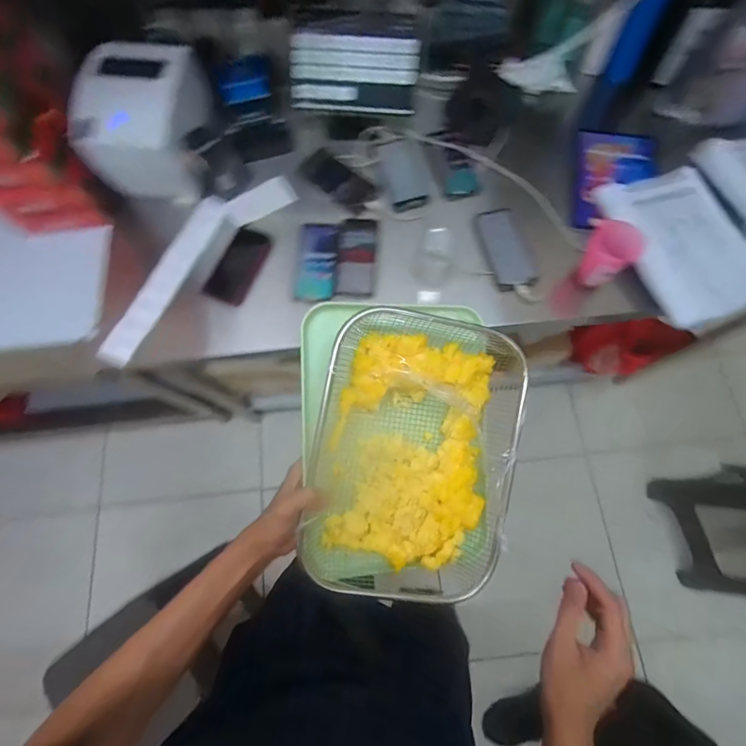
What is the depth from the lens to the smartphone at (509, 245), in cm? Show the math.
Edge pixels: (488, 211), (520, 286)
Actual size parallel to the image plane: about 15.9 cm
Size in the image = sqrt((520 - 488)^2 + (286 - 211)^2) = 82 px
Focal length: about 390 px
Distance = focal length * actual size / size in the image = 390 * 15.9 / 82 = 75.6 cm
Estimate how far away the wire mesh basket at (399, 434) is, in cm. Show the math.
Edge pixels: (412, 307), (412, 601)
Actual size parallel to the image plane: about 32.2 cm
Size in the image = 601 - 307 = 294 px
Distance = focal length * actual size / size in the image = 390 * 32.2 / 294 = 42.7 cm
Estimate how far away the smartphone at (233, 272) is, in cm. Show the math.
Edge pixels: (259, 231), (219, 301)
Actual size parallel to the image plane: about 16.1 cm
Size in the image = sqrt((259 - 219)^2 + (301 - 231)^2) = 81 px
Distance = focal length * actual size / size in the image = 390 * 16.1 / 81 = 77.5 cm
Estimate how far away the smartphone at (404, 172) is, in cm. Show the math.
Edge pixels: (391, 142), (412, 209)
Actual size parallel to the image plane: about 15.0 cm
Size in the image = sqrt((412 - 391)^2 + (209 - 142)^2) = 70 px
Distance = focal length * actual size / size in the image = 390 * 15.0 / 70 = 83.6 cm
